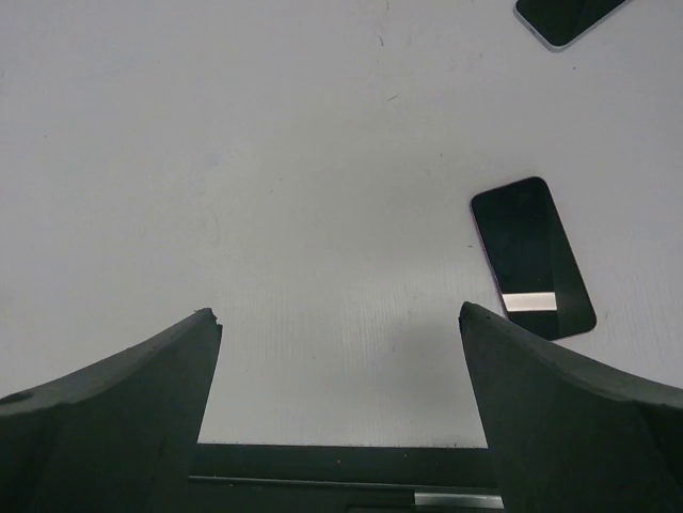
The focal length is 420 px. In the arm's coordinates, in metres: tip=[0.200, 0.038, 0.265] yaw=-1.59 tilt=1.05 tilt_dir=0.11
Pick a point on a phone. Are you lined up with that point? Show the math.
Phone: at (531, 257)
Where the gripper would land if it went straight down: (401, 321)
Offset right in the picture ≈ 0.119 m
Offset up in the picture ≈ 0.056 m
Picture right, in the arm's axes = (cos(yaw), sin(yaw)) = (cos(-1.59), sin(-1.59)) = (-0.019, -1.000)
Picture up, in the arm's axes = (-sin(yaw), cos(yaw)) = (1.000, -0.019)
Move = offset right × picture right + offset up × picture up = 0.119 × (-0.019, -1.000) + 0.056 × (1.000, -0.019) = (0.054, -0.120) m
Target = tip + move = (0.200, 0.038) + (0.054, -0.120) = (0.254, -0.082) m
Length of the move = √(0.054² + (-0.120)²) = 0.132 m
Lined up (within 0.02 m)? 0.132 ≥ 0.02, so no
